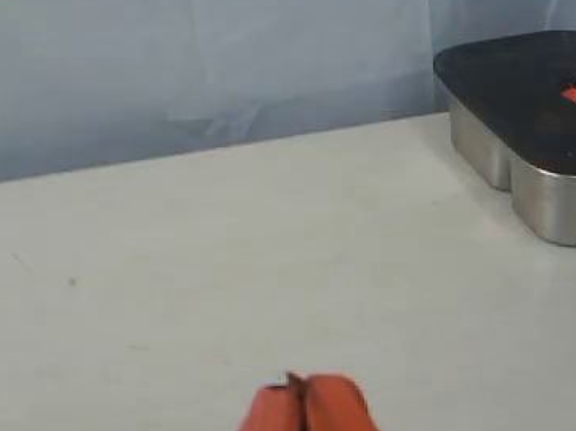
### As seen in the photo, which lies farther from the camera: the point at <135, 138> or the point at <551, 88>?
The point at <135, 138>

### How far away does the point at <103, 425> sit from the point where this was shot in centimetres?
43.2 cm

### Camera distance of the point at <185, 193> in centimetres?
64.8 cm

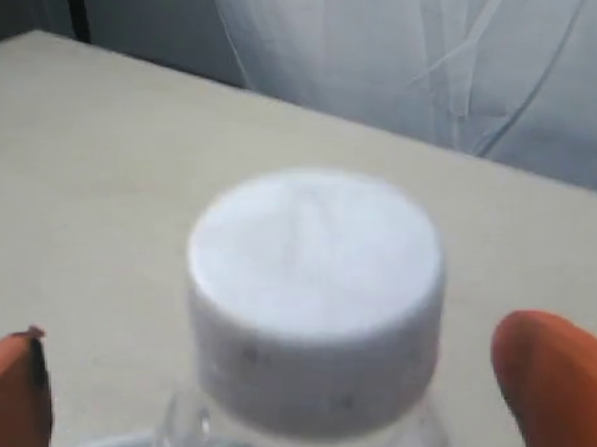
### As seen in the photo, which lies farther from the camera: the point at <142, 79> or the point at <424, 53>?
The point at <142, 79>

### How far away does the point at <466, 304> sit from the point where this was shot in centimetres?
42.0 cm

### Camera distance of the point at <453, 268> in centimetres?
44.8 cm

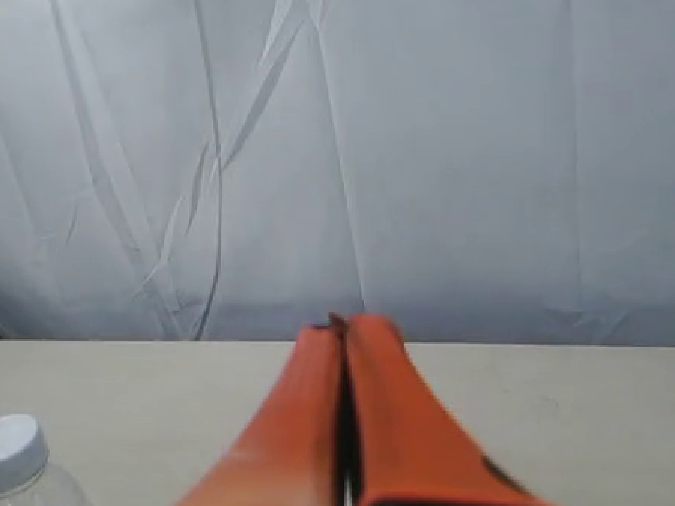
### As seen in the photo, which lies farther from the camera: the bottle located at <21, 494> or the point at <236, 356>?
The point at <236, 356>

### How far away does the point at <208, 89> sit from the point where this was shot in centimetres?
78.4 cm

### Camera distance of the point at <641, 54> in centimetres?
66.9 cm

